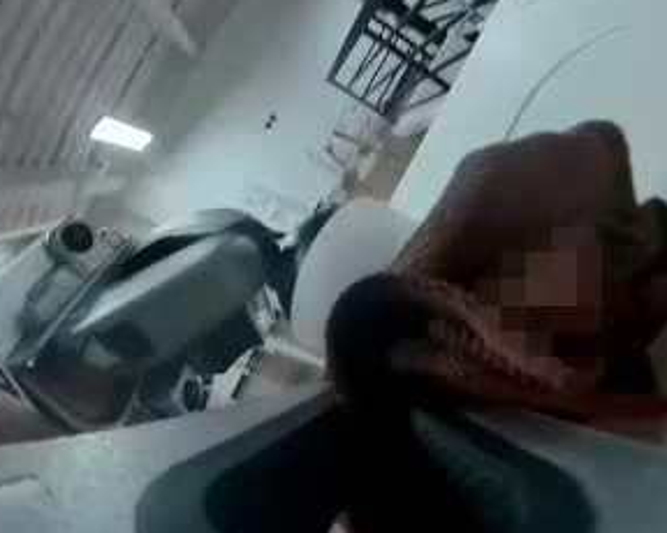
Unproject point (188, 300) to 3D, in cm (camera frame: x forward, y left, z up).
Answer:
(13.1, 5.5, -1.4)

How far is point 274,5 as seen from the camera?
12.623 ft

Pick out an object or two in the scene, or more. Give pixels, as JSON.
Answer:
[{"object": "dark red-brown cloth", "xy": [533, 265]}, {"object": "white disc", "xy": [353, 260]}]

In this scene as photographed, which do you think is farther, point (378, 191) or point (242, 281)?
point (378, 191)

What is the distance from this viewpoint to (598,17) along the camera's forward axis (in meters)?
0.163

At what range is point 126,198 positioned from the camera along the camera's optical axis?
4.318m

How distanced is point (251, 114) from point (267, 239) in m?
4.740

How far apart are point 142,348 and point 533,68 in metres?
0.320

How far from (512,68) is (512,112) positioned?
6.7cm

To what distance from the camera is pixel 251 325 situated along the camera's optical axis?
7.74 inches

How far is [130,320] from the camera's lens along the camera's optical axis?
5.39 inches

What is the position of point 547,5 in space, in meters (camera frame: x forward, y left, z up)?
(0.233, -0.199, 0.241)

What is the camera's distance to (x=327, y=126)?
449.8cm

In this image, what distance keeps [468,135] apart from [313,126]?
456.1 cm

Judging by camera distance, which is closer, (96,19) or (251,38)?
(96,19)

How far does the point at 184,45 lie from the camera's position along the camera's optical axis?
11.666 feet

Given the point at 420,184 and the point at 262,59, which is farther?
the point at 262,59

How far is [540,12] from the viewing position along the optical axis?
241 millimetres
